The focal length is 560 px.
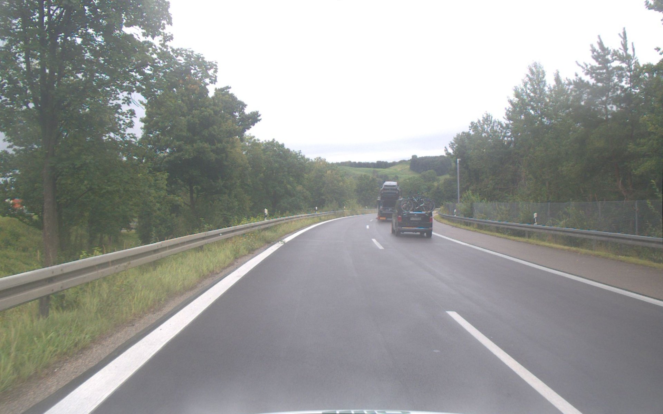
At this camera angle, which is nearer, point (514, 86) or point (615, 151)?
point (615, 151)

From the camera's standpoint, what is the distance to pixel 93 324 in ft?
21.0

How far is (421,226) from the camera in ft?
90.2

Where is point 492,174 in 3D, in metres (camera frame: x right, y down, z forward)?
(16.19, -2.86, 57.90)

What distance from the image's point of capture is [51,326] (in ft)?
20.0

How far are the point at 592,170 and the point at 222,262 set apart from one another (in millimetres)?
23958

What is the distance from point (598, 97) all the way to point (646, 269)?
49.7ft

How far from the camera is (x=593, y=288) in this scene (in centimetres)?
1130

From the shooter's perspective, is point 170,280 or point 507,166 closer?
point 170,280

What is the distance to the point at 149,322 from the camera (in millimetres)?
7228

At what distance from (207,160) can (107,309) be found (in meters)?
21.8

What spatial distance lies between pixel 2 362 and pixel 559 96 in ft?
118

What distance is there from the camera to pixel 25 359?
4.93 metres

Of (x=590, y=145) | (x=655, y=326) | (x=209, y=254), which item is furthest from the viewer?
(x=590, y=145)

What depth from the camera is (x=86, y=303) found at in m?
7.20

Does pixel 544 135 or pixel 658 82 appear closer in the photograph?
pixel 658 82

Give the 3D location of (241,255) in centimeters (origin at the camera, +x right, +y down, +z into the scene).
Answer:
(-267, 139, 1568)

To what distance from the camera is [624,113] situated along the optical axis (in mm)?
28094

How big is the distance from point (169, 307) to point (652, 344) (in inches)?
254

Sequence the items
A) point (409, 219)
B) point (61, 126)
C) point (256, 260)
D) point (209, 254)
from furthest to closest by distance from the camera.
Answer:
point (409, 219)
point (61, 126)
point (256, 260)
point (209, 254)

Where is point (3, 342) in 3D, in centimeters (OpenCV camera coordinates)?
(-315, 125, 527)

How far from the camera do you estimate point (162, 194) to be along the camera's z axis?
1845 cm

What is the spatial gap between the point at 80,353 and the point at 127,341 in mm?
748
